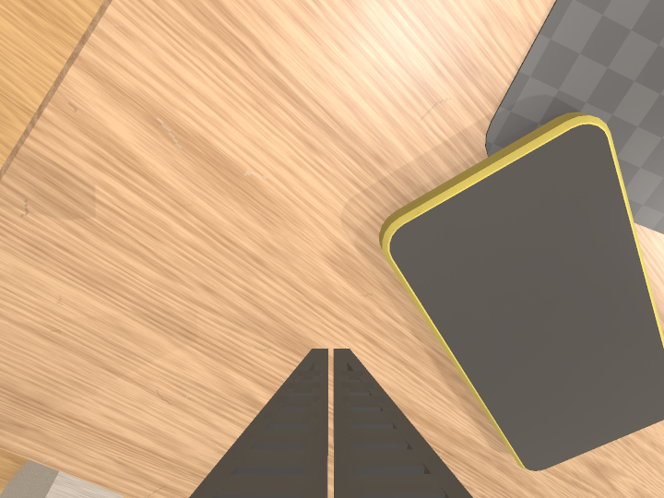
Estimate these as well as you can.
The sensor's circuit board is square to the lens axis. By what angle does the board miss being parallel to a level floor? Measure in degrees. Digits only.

29

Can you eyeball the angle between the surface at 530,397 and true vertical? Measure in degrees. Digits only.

90

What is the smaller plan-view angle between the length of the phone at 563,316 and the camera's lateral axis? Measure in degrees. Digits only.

58

